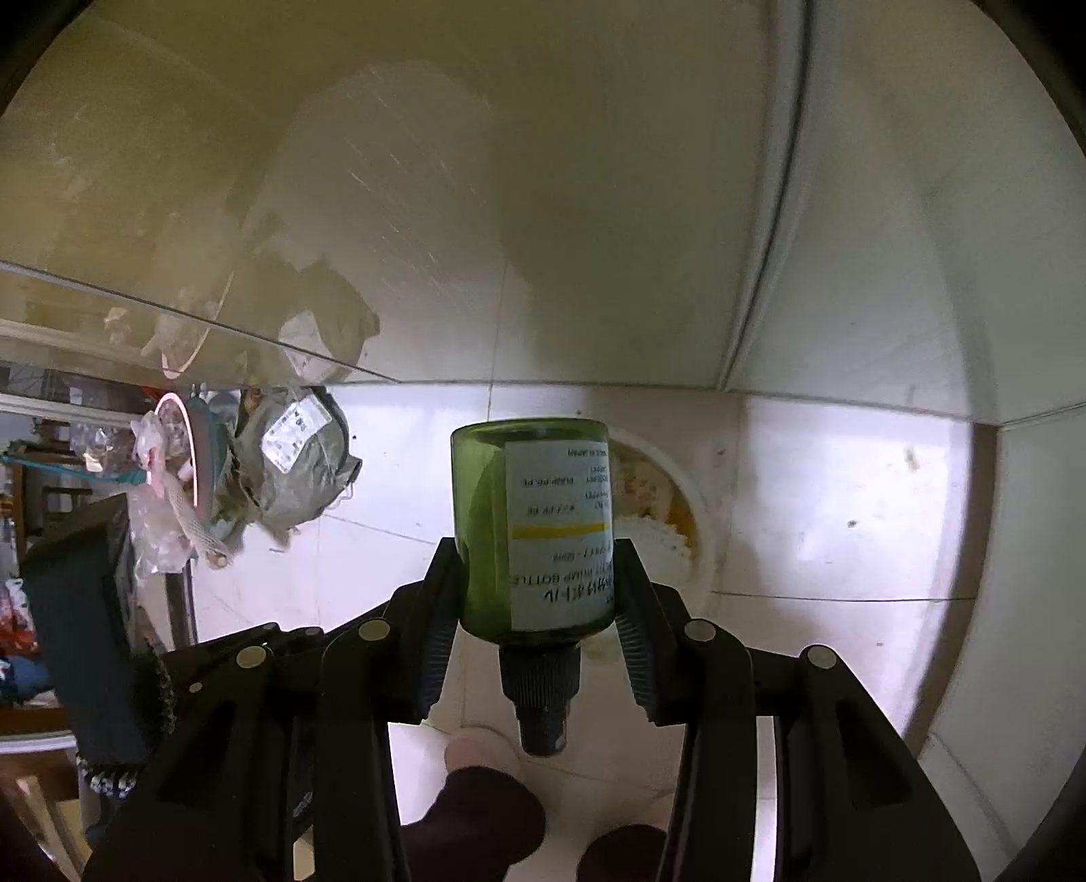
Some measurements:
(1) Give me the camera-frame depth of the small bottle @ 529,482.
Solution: 9.5 centimetres
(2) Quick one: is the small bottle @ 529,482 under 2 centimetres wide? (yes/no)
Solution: no
